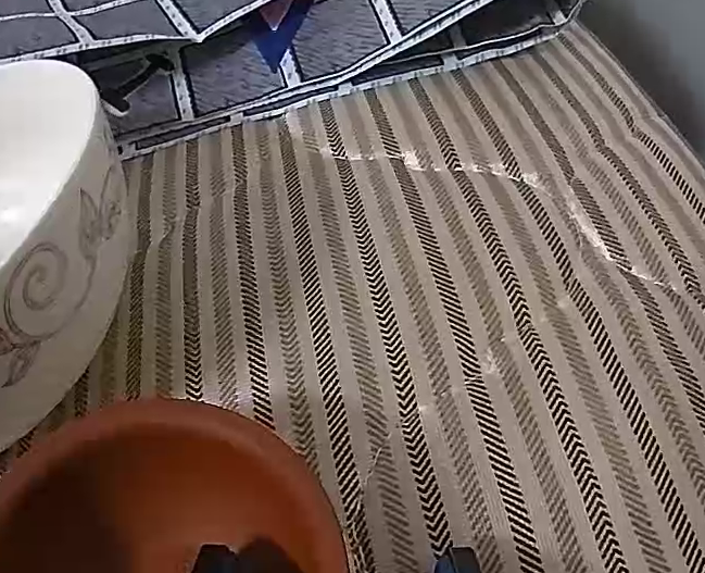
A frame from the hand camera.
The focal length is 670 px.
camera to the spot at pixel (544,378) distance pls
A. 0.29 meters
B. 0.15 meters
B

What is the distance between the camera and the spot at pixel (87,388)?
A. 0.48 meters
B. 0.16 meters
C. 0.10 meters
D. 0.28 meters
B

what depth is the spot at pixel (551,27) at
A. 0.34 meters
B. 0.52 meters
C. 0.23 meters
C

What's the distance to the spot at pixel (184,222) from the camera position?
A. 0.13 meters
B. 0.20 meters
B

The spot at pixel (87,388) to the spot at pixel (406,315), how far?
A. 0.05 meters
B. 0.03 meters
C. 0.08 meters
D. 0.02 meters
C

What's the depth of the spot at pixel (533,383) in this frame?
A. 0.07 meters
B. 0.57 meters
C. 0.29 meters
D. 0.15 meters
D

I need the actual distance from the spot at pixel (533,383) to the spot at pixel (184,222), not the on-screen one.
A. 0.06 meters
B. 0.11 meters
B

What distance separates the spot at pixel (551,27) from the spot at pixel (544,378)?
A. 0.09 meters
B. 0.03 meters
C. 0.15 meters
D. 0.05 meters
C

